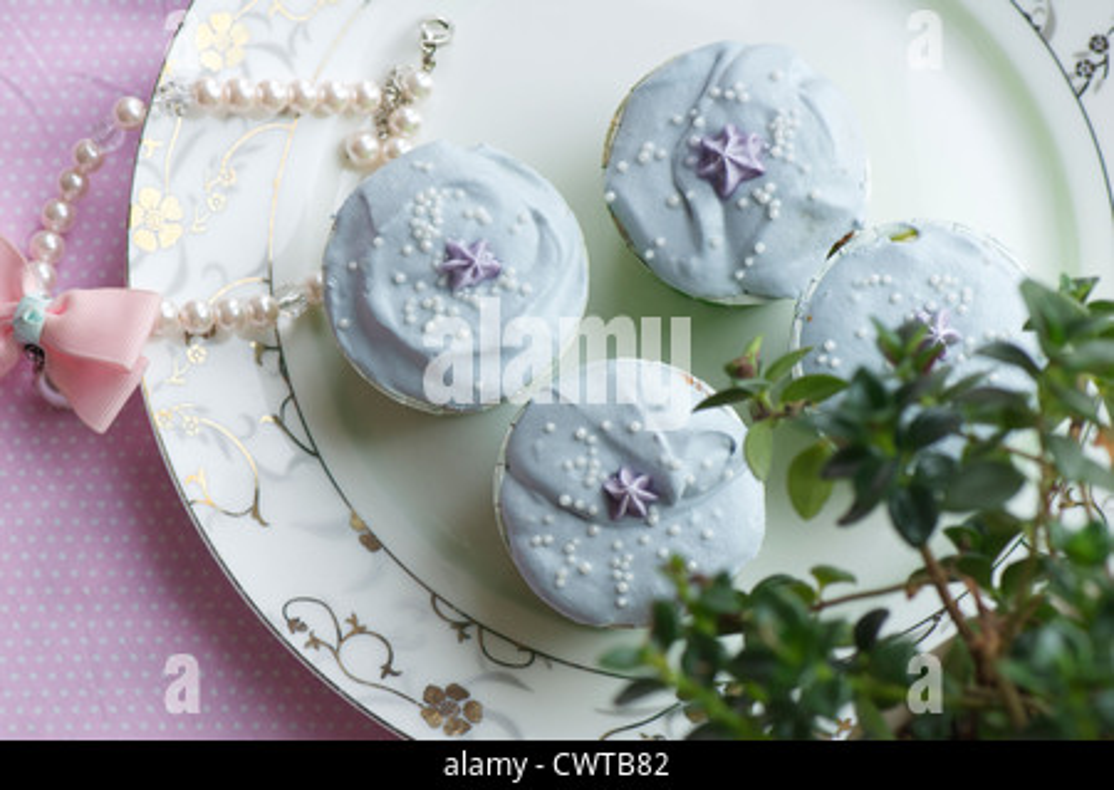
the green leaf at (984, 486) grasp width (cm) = 1
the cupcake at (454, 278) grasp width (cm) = 7
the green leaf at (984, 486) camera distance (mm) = 344
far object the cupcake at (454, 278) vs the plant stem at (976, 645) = cupcake
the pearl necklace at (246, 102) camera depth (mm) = 513
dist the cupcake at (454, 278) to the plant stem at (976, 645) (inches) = 8
